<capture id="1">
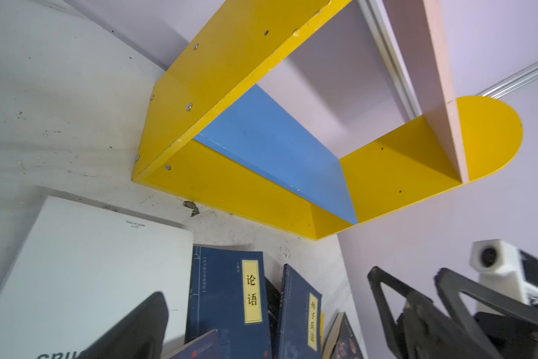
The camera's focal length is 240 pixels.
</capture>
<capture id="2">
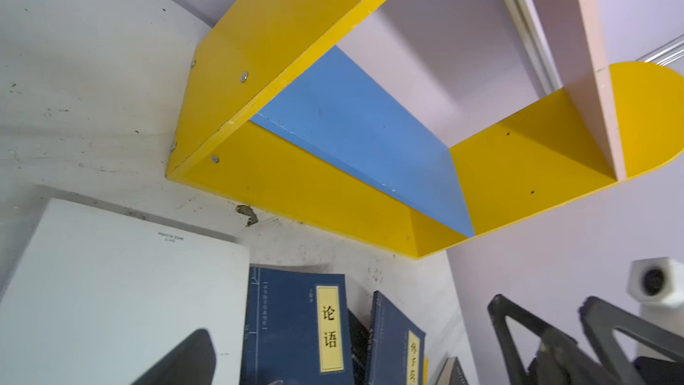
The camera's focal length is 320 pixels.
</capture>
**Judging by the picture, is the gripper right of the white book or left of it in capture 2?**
right

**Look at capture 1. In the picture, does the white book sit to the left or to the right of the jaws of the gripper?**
left

